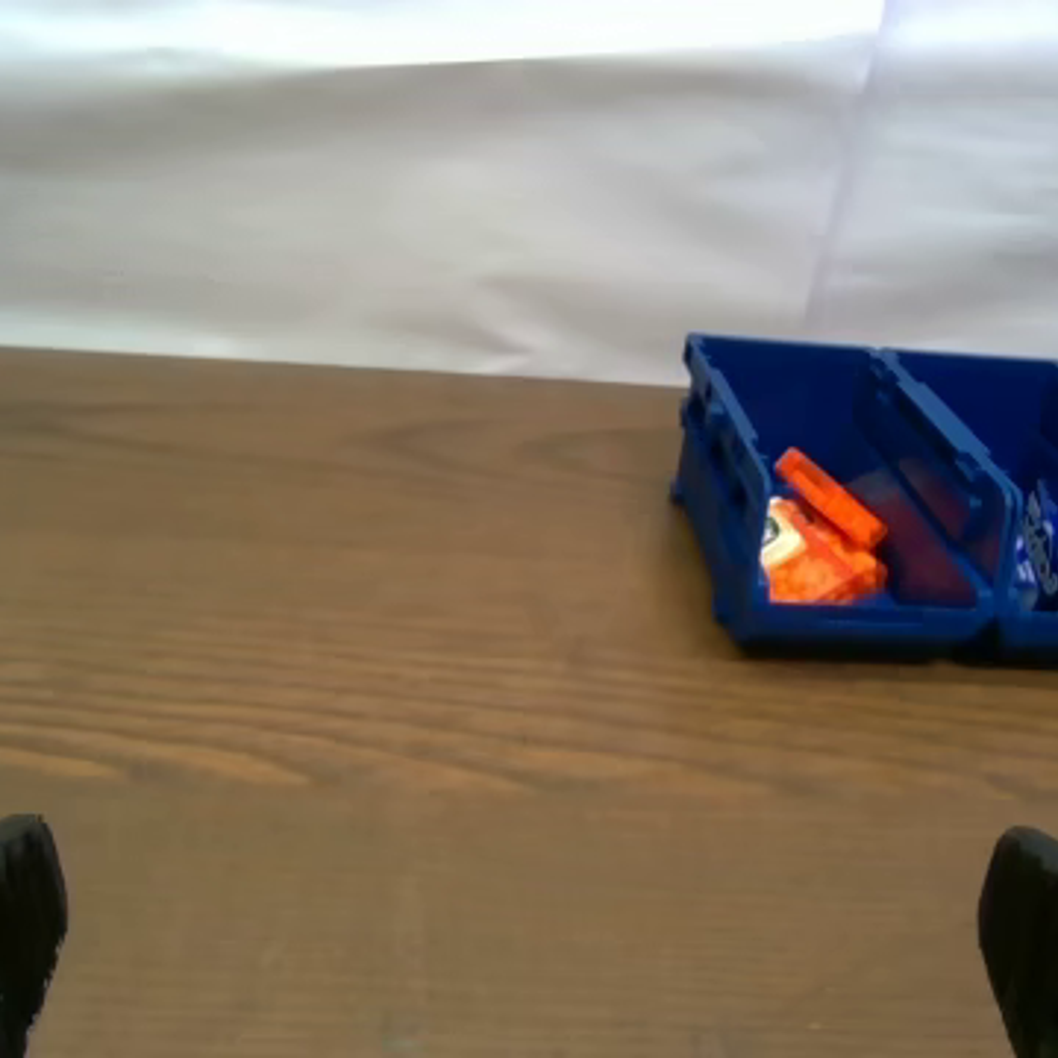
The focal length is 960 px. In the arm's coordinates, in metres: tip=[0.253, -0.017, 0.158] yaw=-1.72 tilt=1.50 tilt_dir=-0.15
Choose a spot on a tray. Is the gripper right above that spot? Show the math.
Tray: at (715, 483)
Spot straight below the gripper: below the picture
Error right in the picture ≈ 0.082 m
Error up in the picture ≈ 0.308 m
Picture right, in the arm's axes = (cos(yaw), sin(yaw)) = (cos(-1.72), sin(-1.72)) = (-0.149, -0.989)
Picture up, in the arm's axes = (-sin(yaw), cos(yaw)) = (0.989, -0.149)
Move = error right × picture right + error up × picture up = 0.082 × (-0.149, -0.989) + 0.308 × (0.989, -0.149) = (0.292, -0.127) m
Goal = tip + move = (0.253, -0.017) + (0.292, -0.127) = (0.545, -0.144) m
Distance to move = √(0.292² + (-0.127)²) = 0.318 m
Lined up (within 0.02 m)? 0.318 ≥ 0.02, so no
